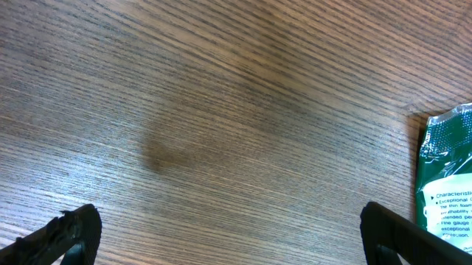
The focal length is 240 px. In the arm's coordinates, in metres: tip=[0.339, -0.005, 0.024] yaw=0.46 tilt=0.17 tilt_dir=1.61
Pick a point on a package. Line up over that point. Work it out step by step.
Package: at (443, 190)
Going straight down, the gripper lands at: (230, 175)
Offset right in the picture ≈ 0.128 m
Offset up in the picture ≈ -0.014 m
Picture right, in the arm's axes = (cos(yaw), sin(yaw)) = (cos(0.46), sin(0.46)) = (0.896, 0.444)
Picture up, in the arm's axes = (-sin(yaw), cos(yaw)) = (-0.444, 0.896)
Move = offset right × picture right + offset up × picture up = 0.128 × (0.896, 0.444) + (-0.014) × (-0.444, 0.896) = (0.121, 0.044) m
New position = tip + move = (0.339, -0.005) + (0.121, 0.044) = (0.460, 0.039) m
Length of the move = √(0.121² + 0.044²) = 0.129 m
Lined up already (within 0.02 m)? 0.129 ≥ 0.02, so no
